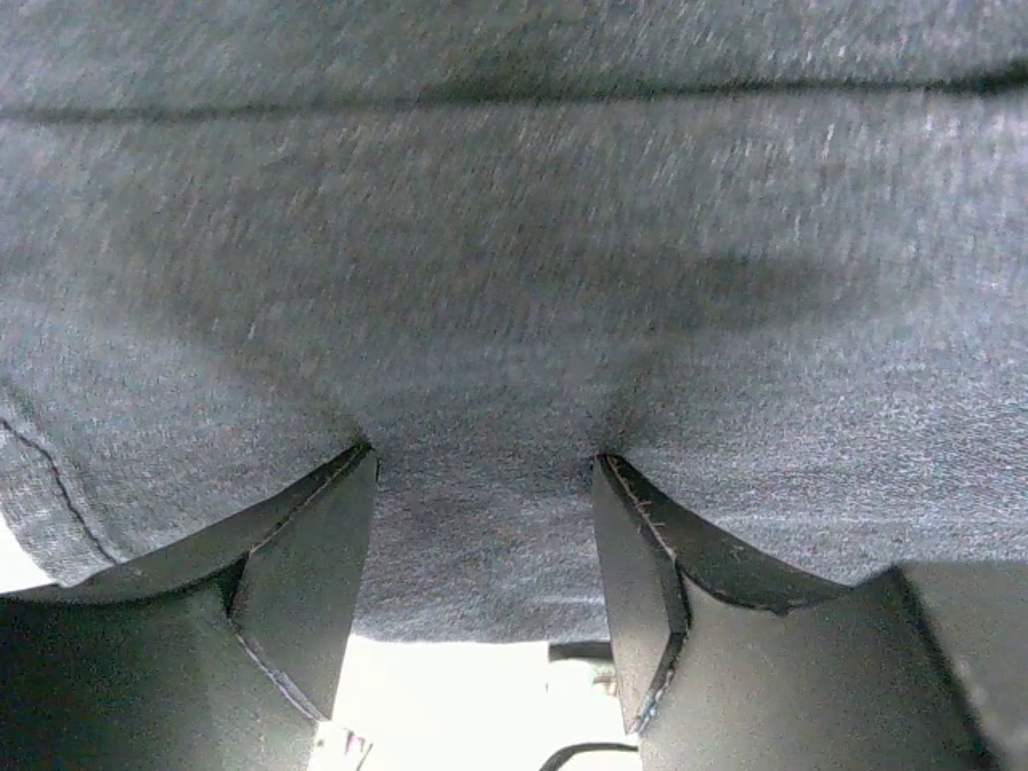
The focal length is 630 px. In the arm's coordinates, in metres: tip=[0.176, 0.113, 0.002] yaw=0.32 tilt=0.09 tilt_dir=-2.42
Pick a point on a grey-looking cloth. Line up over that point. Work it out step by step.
Grey-looking cloth: at (514, 241)
Spot straight below the gripper: (479, 462)
Error right in the picture ≈ 0.008 m
Error up in the picture ≈ 0.072 m
Picture right, in the arm's axes = (cos(yaw), sin(yaw)) = (cos(0.32), sin(0.32)) = (0.949, 0.315)
Picture up, in the arm's axes = (-sin(yaw), cos(yaw)) = (-0.315, 0.949)
Move = error right × picture right + error up × picture up = 0.008 × (0.949, 0.315) + 0.072 × (-0.315, 0.949) = (-0.015, 0.071) m
New position = tip + move = (0.176, 0.113) + (-0.015, 0.071) = (0.161, 0.184) m
Length of the move = √((-0.015)² + 0.071²) = 0.073 m
Lined up already (within 0.02 m)? 0.073 ≥ 0.02, so no
